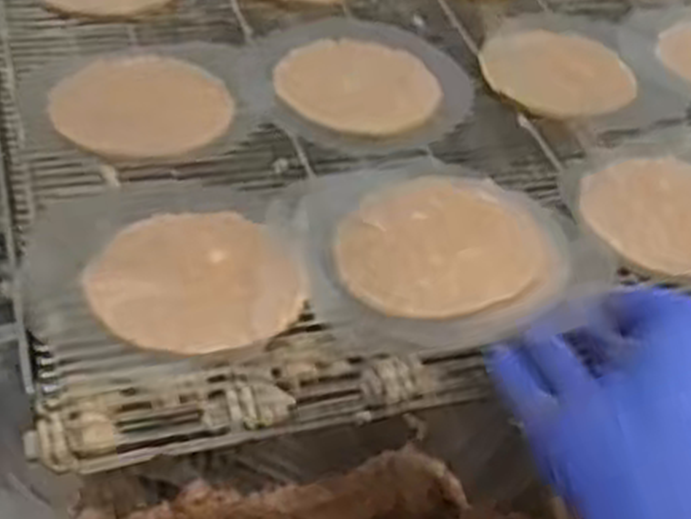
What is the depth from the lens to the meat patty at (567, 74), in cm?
60.7
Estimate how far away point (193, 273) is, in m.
0.45
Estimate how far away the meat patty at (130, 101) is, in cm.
54.2
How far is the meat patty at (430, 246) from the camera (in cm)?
47.4
